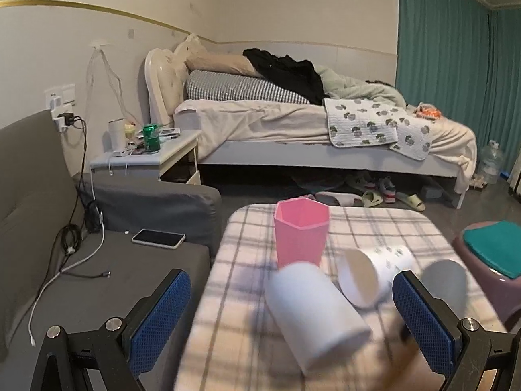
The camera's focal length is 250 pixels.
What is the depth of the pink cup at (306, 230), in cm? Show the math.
Physical size ≈ 5.9 cm
Edges: (274, 232), (328, 230)
Size in pixels = √((328 − 274)² + (232 − 230)²) = 54 px
Distance from the camera = focal length × physical size / size in pixels = 250 × 5.9 / 54 = 27.3 cm
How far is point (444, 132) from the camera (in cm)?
129.3
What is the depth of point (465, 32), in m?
2.075
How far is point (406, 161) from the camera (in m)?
1.377
